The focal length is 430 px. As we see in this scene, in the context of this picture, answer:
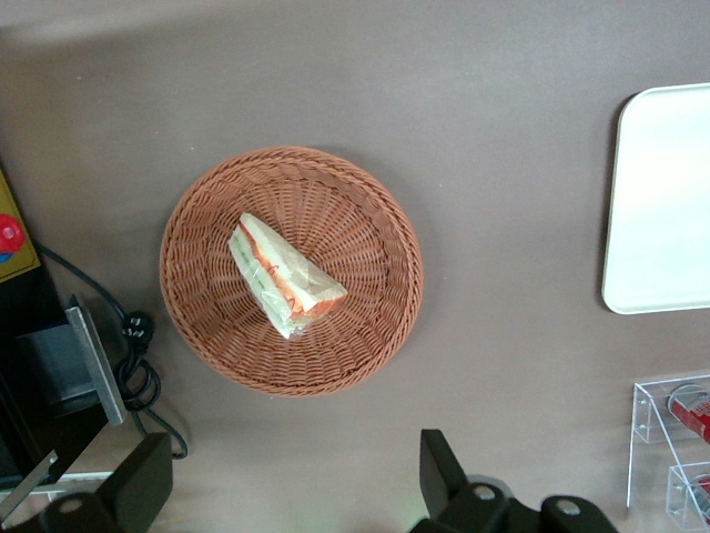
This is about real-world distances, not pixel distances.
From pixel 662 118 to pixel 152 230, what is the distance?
1.986 feet

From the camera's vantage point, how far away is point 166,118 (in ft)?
1.59

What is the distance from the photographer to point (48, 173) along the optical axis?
498mm

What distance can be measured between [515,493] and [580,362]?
22.3 centimetres

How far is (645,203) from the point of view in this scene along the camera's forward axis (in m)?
0.51

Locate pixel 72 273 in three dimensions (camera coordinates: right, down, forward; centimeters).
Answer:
(-35.0, 0.2, 52.4)

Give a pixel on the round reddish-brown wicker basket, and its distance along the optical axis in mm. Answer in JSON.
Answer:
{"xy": [366, 333], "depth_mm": 533}

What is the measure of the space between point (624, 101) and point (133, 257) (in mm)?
601

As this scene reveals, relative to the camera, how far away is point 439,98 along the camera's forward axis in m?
0.48

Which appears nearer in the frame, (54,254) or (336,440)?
(54,254)

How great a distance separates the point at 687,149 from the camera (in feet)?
1.61

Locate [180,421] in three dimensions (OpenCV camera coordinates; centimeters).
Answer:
(-24.6, 20.6, 59.1)

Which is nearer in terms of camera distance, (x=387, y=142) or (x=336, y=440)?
(x=387, y=142)

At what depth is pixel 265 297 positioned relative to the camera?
18.38 inches

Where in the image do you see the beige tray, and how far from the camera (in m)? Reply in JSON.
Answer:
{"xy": [667, 200], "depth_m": 0.504}

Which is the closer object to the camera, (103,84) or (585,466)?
(103,84)

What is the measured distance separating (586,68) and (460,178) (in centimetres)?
17.6

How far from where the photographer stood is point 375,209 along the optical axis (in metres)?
0.47

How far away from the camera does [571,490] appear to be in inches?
24.57

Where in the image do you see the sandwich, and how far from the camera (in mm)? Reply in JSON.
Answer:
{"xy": [283, 277], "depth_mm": 460}
